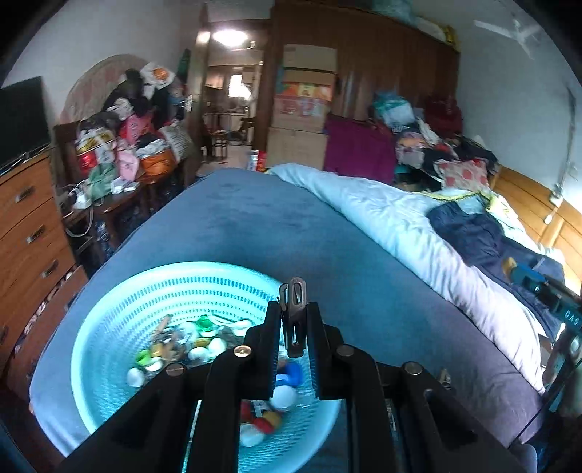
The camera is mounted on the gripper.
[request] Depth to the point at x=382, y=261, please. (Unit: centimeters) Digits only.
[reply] 68.4
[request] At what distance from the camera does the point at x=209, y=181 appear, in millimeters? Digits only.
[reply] 1034
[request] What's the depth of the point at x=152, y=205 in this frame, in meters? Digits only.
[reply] 1.365
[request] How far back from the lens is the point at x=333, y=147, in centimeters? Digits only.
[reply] 154.9
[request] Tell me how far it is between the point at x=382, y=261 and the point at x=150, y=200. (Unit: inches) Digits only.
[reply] 59.7
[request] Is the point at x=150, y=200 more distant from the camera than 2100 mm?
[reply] No
